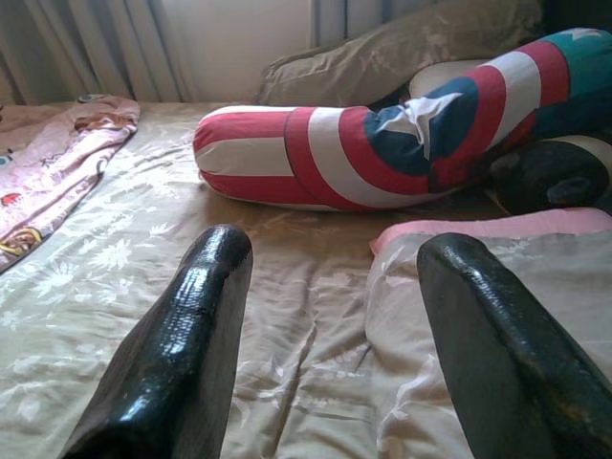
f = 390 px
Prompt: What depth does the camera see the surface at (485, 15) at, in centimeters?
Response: 110.1 centimeters

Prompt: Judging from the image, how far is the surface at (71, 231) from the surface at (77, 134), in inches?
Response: 19.2 inches

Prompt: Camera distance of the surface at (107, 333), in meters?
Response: 0.579 meters

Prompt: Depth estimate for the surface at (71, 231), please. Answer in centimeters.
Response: 80.2 centimeters

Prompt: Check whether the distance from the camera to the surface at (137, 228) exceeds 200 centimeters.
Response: no

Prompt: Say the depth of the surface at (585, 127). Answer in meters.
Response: 0.695 meters

